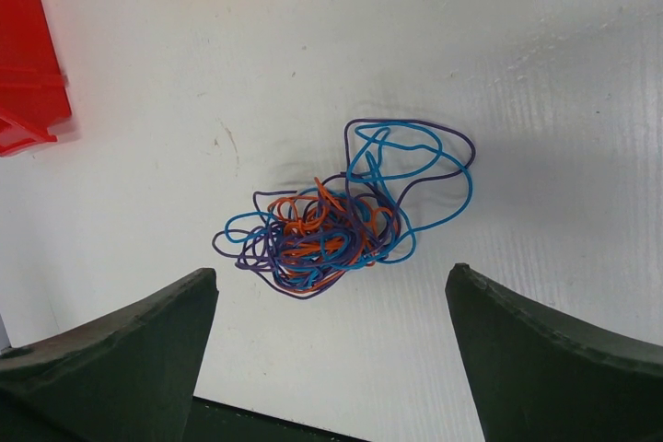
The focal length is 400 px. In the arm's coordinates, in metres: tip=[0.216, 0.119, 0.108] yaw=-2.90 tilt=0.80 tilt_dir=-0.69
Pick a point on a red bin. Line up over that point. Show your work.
Red bin: pixel (5, 82)
Where the gripper would land: (421, 218)
Offset right in the picture ≈ -0.357 m
Offset up in the picture ≈ 0.086 m
Picture right, in the arm's axes = (cos(yaw), sin(yaw)) = (cos(-2.90), sin(-2.90)) = (-0.971, -0.239)
Picture up, in the arm's axes = (-sin(yaw), cos(yaw)) = (0.239, -0.971)
Move = offset right × picture right + offset up × picture up = -0.357 × (-0.971, -0.239) + 0.086 × (0.239, -0.971) = (0.367, 0.002) m
Target = tip + move = (0.216, 0.119) + (0.367, 0.002) = (0.583, 0.121) m
Distance to move = √(0.367² + 0.002²) = 0.367 m
Lined up before the move (within 0.02 m)? 0.367 ≥ 0.02, so no
